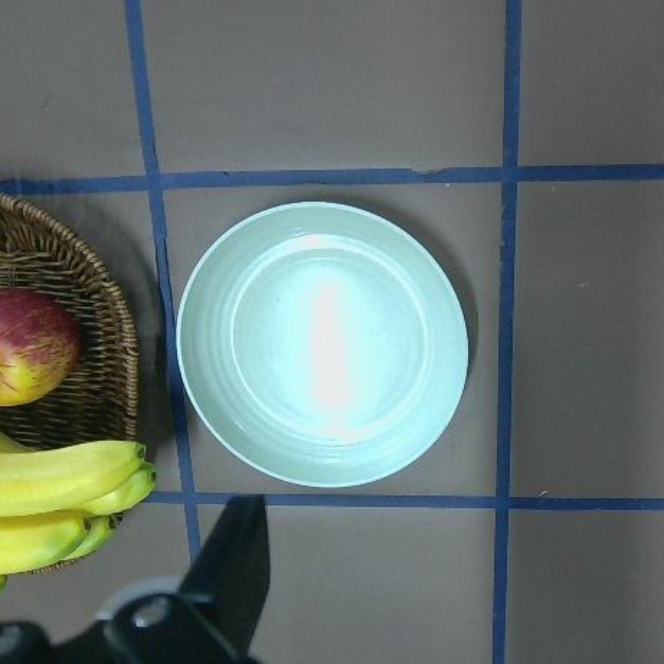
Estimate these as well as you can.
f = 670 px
- the plate near <320, 330> width across: 19.5 centimeters
- the plate near <320, 330> observed depth: 46.6 centimeters
